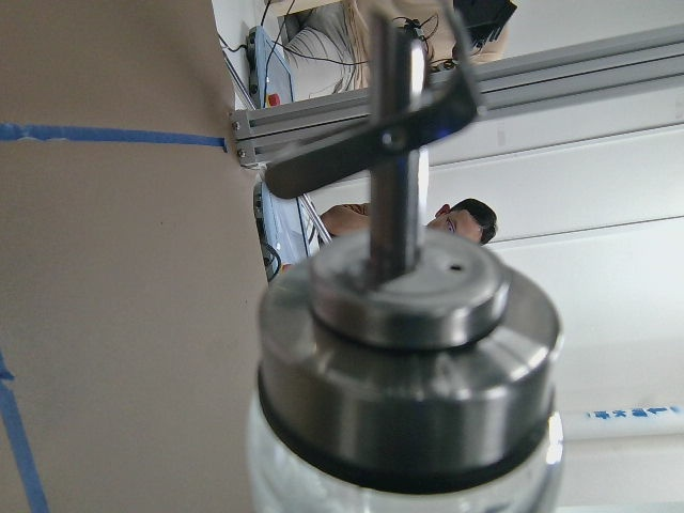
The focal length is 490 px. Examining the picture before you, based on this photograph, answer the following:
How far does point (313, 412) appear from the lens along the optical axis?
6.26 inches

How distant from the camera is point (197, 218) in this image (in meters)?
0.49

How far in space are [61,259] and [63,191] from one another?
45 millimetres

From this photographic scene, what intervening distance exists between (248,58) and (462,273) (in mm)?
935

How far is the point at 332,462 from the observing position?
0.16 metres

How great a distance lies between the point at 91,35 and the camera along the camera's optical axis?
1.211ft

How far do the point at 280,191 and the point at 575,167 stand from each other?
2.42 meters

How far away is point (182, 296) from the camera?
1.448 ft

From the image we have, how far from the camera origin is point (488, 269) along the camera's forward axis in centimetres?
17.6

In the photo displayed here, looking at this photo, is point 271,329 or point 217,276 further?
point 217,276

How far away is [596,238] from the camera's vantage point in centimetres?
234.4

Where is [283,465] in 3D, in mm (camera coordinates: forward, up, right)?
(198, -84, -24)

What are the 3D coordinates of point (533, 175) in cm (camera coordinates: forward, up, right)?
(233.5, 37.3, 90.0)

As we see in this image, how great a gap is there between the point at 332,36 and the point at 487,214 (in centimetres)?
84.1

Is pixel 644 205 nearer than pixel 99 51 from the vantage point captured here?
No

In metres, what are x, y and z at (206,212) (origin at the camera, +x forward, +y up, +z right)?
(0.509, 0.044, -0.140)

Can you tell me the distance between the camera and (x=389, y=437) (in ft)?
0.49

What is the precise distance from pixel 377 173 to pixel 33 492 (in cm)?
26.0

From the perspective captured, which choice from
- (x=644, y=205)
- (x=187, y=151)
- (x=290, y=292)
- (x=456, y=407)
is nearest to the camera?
(x=456, y=407)

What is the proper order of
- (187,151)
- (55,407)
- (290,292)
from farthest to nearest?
(187,151), (55,407), (290,292)

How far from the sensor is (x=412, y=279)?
6.66 inches

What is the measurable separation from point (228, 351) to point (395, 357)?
1.281 ft

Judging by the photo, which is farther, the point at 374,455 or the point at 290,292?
the point at 290,292
